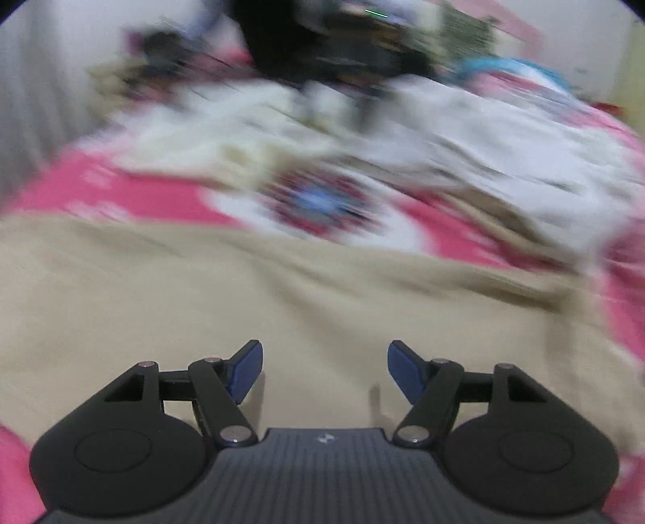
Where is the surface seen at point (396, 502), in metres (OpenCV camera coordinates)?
(0.013, 0.039, 0.042)

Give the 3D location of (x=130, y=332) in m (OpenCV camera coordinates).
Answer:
(-0.167, 0.043, 0.221)

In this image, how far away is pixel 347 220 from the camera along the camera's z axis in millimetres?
338

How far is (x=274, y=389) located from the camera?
210 mm

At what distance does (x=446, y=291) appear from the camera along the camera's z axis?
11.44 inches

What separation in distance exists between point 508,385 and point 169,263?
0.295m

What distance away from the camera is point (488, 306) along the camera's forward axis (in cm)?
28.6

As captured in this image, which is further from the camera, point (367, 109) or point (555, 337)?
point (367, 109)

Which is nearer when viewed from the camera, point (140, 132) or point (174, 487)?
point (174, 487)

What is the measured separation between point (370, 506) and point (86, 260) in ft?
1.158

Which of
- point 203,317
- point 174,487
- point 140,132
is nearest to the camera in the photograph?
point 174,487

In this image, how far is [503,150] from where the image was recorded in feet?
1.038

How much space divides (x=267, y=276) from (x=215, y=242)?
0.244ft

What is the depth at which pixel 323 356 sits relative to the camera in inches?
9.20

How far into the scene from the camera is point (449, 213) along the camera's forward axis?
1.149 ft

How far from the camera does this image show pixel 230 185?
0.365 meters

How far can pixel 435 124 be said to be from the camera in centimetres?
35.6

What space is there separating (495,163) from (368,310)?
253mm

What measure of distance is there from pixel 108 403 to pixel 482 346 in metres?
0.285

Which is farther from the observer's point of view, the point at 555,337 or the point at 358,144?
the point at 358,144

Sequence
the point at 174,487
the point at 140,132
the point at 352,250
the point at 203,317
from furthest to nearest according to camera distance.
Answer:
the point at 140,132 > the point at 352,250 > the point at 203,317 > the point at 174,487

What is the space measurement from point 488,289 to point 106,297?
0.393 metres

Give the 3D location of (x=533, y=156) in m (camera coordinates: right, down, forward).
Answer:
(0.275, -0.166, 0.303)
